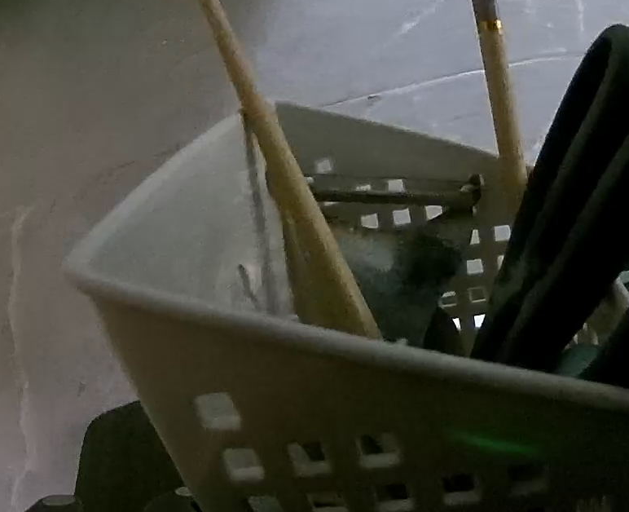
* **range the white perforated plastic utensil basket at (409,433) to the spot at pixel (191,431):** 31 mm
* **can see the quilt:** No
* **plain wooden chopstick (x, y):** (287,180)
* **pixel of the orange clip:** Not in frame
